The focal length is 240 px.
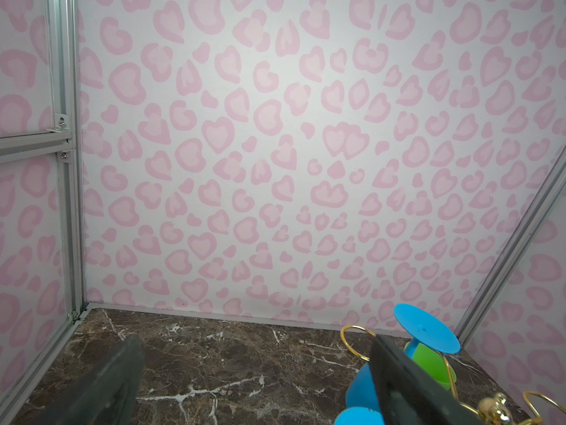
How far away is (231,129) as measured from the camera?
0.528m

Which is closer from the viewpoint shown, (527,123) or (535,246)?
(527,123)

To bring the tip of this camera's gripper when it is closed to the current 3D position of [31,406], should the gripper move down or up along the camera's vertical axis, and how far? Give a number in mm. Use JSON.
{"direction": "down", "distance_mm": 256}

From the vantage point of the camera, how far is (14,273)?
370 millimetres

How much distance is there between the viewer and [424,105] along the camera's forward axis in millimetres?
618

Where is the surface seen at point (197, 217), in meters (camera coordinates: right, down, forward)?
(-0.217, 0.012, 0.572)

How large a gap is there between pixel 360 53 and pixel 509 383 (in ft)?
3.129

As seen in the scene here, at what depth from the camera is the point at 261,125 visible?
542 mm

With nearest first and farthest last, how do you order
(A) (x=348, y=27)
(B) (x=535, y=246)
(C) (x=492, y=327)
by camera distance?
(A) (x=348, y=27) → (B) (x=535, y=246) → (C) (x=492, y=327)

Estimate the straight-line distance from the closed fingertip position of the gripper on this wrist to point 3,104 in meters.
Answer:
0.503

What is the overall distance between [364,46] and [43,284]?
33.20 inches

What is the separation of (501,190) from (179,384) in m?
0.939

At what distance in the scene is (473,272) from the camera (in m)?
0.827

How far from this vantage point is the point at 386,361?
0.286ft

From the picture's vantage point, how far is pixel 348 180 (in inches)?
25.03

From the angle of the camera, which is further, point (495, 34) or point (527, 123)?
point (527, 123)

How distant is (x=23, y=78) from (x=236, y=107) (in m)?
0.363

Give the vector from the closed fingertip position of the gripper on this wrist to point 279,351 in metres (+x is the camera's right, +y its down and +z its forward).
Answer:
(0.000, 0.278, 0.513)

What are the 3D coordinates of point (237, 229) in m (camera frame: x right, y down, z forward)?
(-0.122, 0.041, 0.607)

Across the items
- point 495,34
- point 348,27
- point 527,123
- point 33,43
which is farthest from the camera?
point 527,123

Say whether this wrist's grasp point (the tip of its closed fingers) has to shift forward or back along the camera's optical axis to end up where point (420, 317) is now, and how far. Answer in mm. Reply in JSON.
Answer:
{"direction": "forward", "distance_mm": 262}

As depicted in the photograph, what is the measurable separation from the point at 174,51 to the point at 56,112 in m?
0.253

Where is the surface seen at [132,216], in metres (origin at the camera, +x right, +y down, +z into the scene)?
(-0.366, 0.009, 0.533)

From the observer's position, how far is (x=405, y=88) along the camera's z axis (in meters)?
0.595

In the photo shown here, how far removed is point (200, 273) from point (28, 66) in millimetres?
512

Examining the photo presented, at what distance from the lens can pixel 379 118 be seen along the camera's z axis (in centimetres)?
60.3
